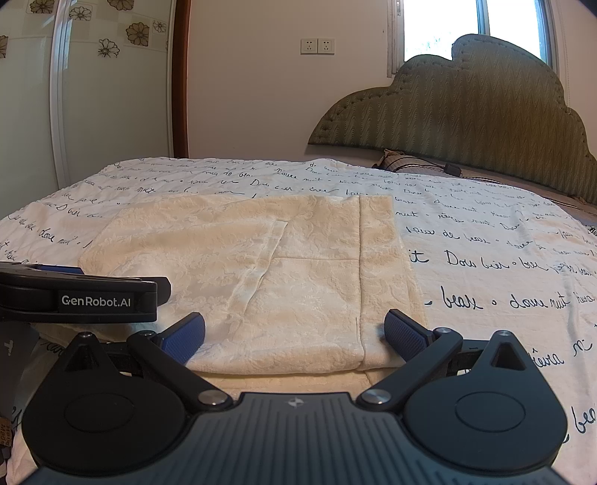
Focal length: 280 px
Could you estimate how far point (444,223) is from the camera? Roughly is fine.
roughly 35 cm
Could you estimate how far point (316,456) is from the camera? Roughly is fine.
roughly 4 cm
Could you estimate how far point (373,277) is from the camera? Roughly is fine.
roughly 18 cm
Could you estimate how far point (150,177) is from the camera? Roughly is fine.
roughly 53 cm
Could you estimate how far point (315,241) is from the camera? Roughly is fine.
roughly 23 cm
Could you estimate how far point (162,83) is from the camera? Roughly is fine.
roughly 120 cm
